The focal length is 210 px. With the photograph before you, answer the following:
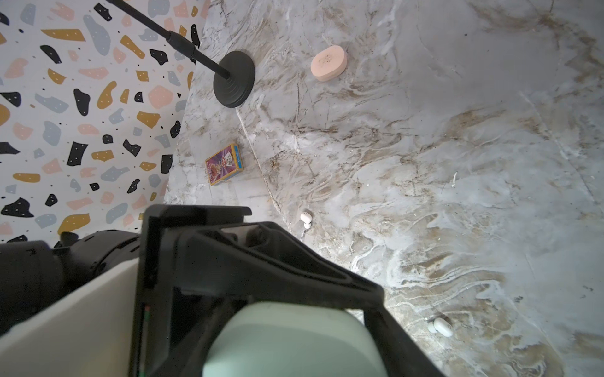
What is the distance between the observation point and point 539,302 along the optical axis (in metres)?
0.246

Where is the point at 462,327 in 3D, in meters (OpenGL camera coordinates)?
(0.205, -0.166, -0.276)

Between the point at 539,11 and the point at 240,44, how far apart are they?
48.8 cm

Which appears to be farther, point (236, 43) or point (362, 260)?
point (236, 43)

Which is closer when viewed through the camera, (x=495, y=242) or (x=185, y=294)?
(x=185, y=294)

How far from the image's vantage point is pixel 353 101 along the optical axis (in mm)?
353

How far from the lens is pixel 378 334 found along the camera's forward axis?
79mm

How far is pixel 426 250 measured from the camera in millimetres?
297

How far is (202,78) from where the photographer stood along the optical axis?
0.532 metres

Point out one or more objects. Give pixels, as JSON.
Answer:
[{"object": "mint case", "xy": [294, 343]}]

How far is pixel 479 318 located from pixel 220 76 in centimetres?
59.7

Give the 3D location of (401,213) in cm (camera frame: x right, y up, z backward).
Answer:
(14.5, -3.4, -31.3)

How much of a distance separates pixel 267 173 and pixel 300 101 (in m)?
0.144

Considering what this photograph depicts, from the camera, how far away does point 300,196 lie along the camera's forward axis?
390mm

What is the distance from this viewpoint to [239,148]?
18.28 inches

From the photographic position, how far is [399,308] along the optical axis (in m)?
0.310

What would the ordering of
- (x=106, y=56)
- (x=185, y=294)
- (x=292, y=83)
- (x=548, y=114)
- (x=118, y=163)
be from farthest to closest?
1. (x=118, y=163)
2. (x=106, y=56)
3. (x=292, y=83)
4. (x=548, y=114)
5. (x=185, y=294)

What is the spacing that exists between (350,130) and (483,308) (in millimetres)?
285
